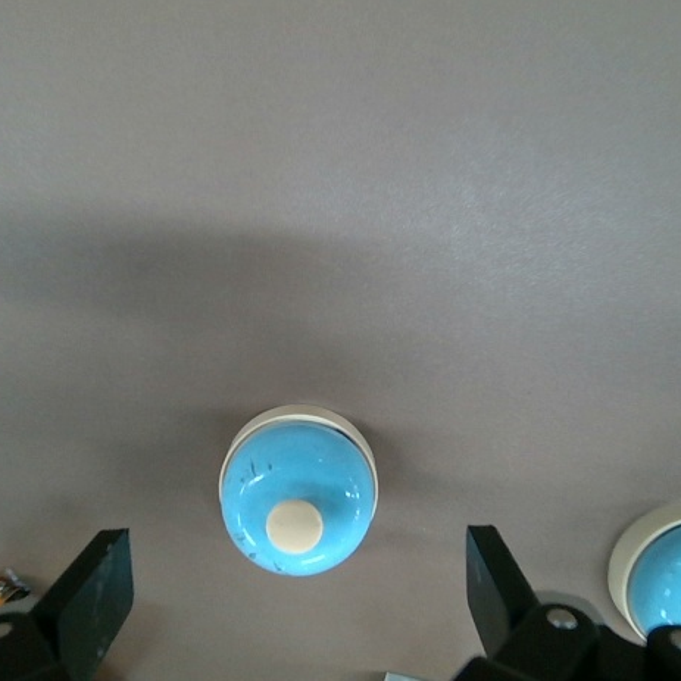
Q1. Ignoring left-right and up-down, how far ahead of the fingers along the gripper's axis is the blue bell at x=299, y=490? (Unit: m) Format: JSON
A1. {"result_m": 0.04}

